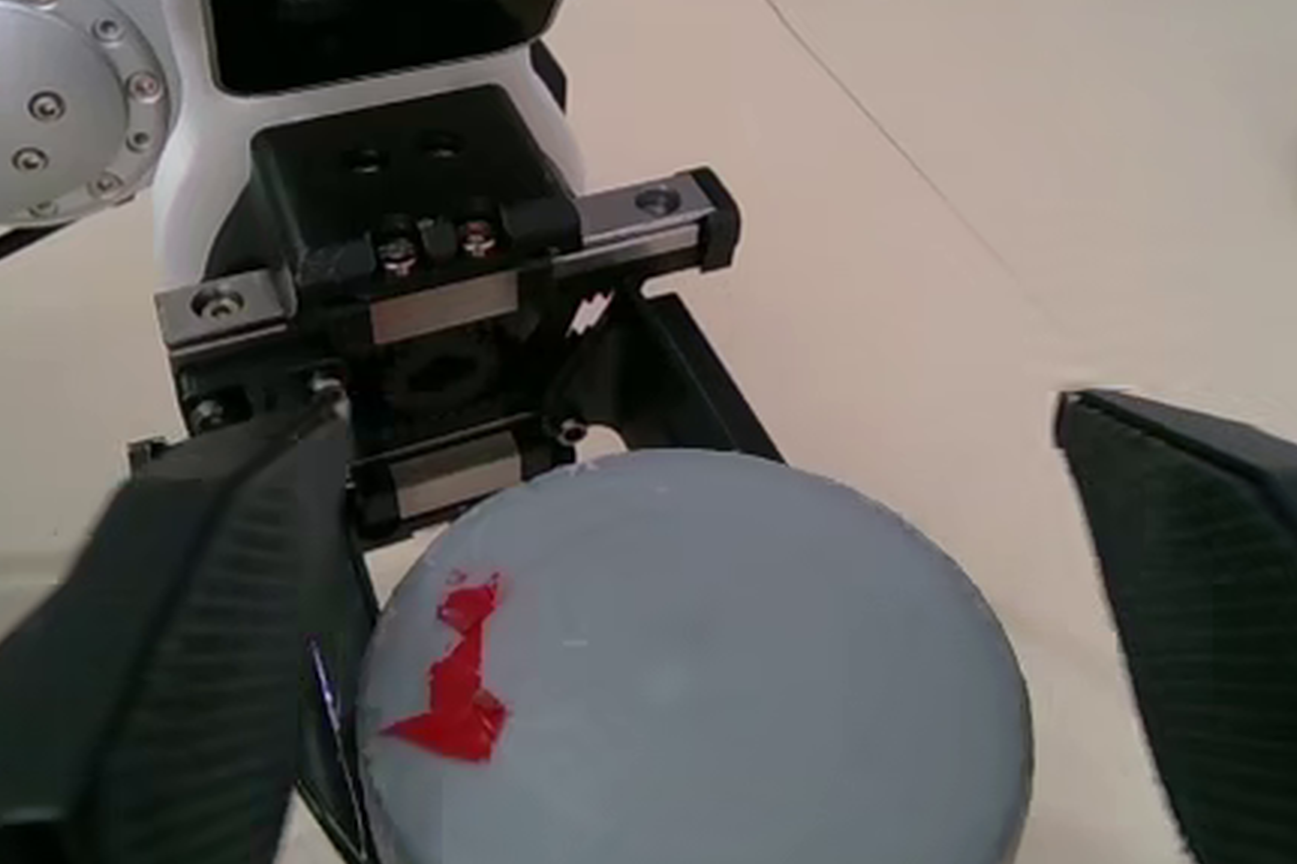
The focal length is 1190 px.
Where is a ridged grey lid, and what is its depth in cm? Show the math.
Position in the image: (696, 751)
Endpoints: (359, 757), (1033, 757)
Apparent size = 1033 − 359 = 674 px
Real size ≈ 4.8 cm
Depth = focal length × real size ÷ apparent size = 1190 × 4.8 ÷ 674 = 8.5 cm
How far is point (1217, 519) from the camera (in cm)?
7.8
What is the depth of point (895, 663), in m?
0.089
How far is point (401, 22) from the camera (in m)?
0.132
